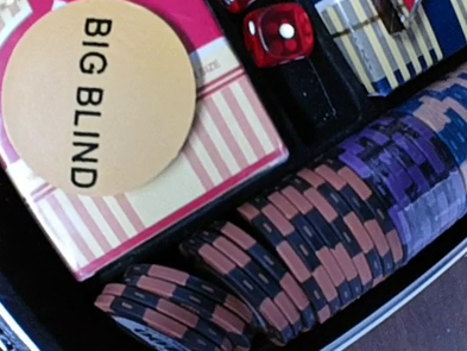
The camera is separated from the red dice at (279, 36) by 4 inches.
